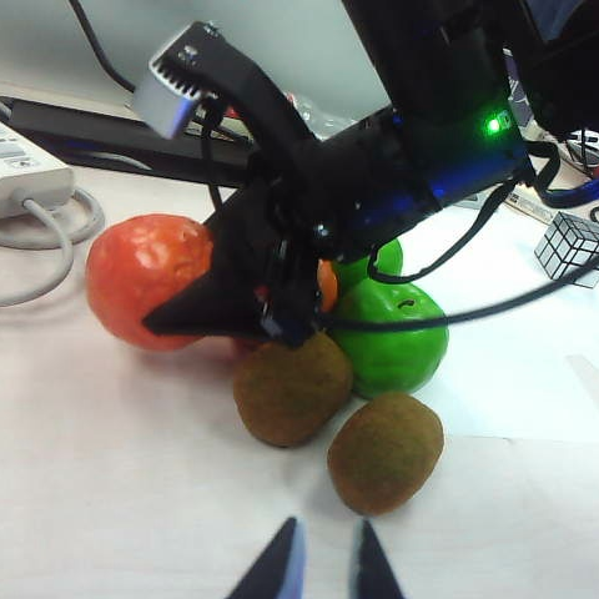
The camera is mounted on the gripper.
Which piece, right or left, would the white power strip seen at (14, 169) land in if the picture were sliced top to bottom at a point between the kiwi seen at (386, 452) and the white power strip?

left

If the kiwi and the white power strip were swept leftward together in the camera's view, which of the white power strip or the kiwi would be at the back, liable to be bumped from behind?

the kiwi

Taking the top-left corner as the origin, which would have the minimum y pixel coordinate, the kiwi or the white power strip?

the white power strip

